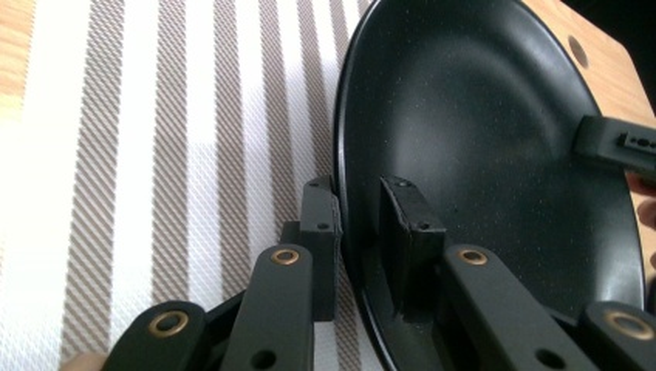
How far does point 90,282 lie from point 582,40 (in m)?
0.605

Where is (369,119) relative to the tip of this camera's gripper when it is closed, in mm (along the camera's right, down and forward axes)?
(6, -33, 18)

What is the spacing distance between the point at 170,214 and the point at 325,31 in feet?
0.428

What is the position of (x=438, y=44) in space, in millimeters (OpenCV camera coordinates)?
(56, -72, 169)

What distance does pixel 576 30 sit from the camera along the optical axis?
1.519 feet

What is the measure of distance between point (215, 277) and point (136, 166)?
0.048 m

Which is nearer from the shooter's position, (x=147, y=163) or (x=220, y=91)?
(x=147, y=163)

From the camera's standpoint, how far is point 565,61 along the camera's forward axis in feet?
0.645

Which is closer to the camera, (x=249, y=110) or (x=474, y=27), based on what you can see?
(x=249, y=110)

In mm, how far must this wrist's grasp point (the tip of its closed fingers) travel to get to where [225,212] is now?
52

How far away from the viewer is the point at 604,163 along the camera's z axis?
7.78 inches

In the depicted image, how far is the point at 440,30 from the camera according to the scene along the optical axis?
167 mm

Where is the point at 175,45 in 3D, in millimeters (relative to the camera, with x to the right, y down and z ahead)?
(-63, -58, 137)

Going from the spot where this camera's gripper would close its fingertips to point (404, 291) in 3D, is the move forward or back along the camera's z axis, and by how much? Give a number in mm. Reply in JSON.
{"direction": "back", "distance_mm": 34}

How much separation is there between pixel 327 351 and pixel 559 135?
18.4cm

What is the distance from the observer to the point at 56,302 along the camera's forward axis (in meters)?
0.096

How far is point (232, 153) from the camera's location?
0.451 ft

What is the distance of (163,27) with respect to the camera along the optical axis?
137mm

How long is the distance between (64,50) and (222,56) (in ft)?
0.184

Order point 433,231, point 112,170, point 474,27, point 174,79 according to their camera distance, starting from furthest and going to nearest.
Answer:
1. point 474,27
2. point 174,79
3. point 112,170
4. point 433,231

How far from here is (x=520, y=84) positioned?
19.6 cm

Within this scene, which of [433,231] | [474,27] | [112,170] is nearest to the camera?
[433,231]

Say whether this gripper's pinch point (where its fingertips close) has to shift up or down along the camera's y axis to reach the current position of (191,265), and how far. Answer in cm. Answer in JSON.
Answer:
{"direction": "down", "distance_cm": 2.0}

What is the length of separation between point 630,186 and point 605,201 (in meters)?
0.045

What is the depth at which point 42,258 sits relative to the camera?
0.097 meters

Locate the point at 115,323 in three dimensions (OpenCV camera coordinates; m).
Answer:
(-0.065, 0.042, 0.101)

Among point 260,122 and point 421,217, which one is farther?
point 260,122
